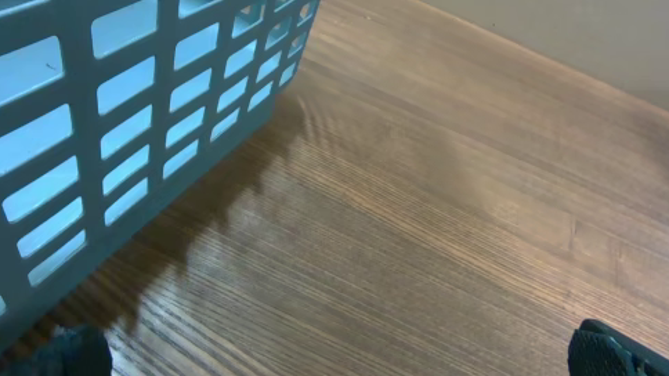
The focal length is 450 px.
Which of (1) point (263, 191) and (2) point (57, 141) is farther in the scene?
(1) point (263, 191)

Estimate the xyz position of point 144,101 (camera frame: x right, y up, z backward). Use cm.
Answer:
(-7.0, 3.2, -16.7)

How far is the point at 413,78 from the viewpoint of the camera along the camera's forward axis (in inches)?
17.47

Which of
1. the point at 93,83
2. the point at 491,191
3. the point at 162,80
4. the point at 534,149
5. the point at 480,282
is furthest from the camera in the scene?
the point at 534,149

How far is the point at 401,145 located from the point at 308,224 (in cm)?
12.0

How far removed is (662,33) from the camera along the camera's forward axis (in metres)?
0.491

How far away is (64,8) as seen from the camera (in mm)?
114

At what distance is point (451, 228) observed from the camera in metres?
0.315

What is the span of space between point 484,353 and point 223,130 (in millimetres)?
196

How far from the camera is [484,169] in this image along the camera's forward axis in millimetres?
370

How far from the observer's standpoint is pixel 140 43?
14.6cm

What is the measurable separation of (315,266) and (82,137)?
153mm

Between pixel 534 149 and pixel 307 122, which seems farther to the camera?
pixel 534 149

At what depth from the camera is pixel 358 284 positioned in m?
0.266

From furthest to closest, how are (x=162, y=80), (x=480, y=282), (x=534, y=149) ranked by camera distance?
(x=534, y=149)
(x=480, y=282)
(x=162, y=80)

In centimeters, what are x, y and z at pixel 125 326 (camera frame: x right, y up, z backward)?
(-10.2, -6.8, -21.9)

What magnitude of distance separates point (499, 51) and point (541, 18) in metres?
0.066

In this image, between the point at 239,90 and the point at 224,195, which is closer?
the point at 239,90

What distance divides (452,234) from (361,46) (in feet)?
0.787

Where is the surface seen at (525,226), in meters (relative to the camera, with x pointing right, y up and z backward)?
(0.144, -0.029, -0.334)

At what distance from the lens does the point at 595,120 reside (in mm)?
471

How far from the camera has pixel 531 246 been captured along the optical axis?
1.052 feet

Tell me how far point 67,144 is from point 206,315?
0.395 ft
